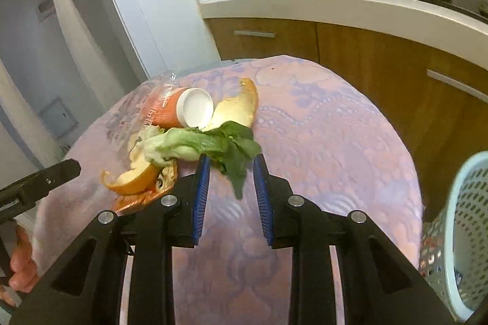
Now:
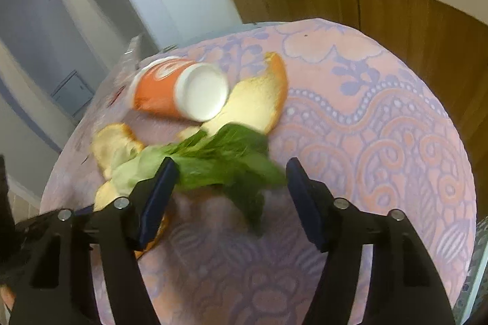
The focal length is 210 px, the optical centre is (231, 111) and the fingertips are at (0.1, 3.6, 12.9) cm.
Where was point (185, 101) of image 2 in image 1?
[183, 115]
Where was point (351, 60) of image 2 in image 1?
[305, 84]
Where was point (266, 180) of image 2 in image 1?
[251, 159]
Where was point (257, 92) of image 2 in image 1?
[234, 107]
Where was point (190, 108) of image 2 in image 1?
[187, 120]
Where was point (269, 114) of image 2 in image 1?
[247, 118]
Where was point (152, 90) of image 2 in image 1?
[157, 107]
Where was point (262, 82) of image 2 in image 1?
[238, 100]
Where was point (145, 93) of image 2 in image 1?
[151, 110]
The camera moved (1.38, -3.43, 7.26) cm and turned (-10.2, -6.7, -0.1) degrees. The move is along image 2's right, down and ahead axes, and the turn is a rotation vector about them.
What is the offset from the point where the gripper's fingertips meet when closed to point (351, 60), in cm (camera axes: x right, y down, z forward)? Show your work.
Match in image 1: (305, 84)
Lens distortion: too large to triangulate
Estimated depth: about 19.2 cm
Right of the camera: about 12.7 cm
Down from the camera: about -5.4 cm
Offset = (right, down, depth) - fingertips = (12.7, -5.4, 19.2) - (0.1, 3.6, 12.9) = (12.6, -9.0, 6.3) cm
Between the fingers? no
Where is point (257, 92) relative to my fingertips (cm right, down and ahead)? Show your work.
Match in image 1: (234, 107)
Lens distortion: small
Corrected for the turn = (234, 107) rotated by (10.2, 6.7, 0.1) degrees = (259, 69)
Shift in y = 69 - 92 = -23 px
Pixels from centre = 69 - 111 = -42 px
Depth = (focal length * move down - pixels from centre * move ahead) / shift = (210 * (-3.43) - (-42) * 7.26) / (-23) = (-720.3 - (-304.92)) / (-23) = -415.38 / (-23) = 18.1 cm
Right of the camera = (x - centre x) * depth / focal length = (257 - 231) * 18.1 / 210 = 2.2 cm
Down from the camera = (y - centre y) * depth / focal length = (92 - 111) * 18.1 / 210 = -1.6 cm
Offset = (right, down, depth) - fingertips = (2.2, -1.6, 18.1) - (0.1, 3.6, 12.9) = (2.1, -5.2, 5.2) cm
Between the fingers? no
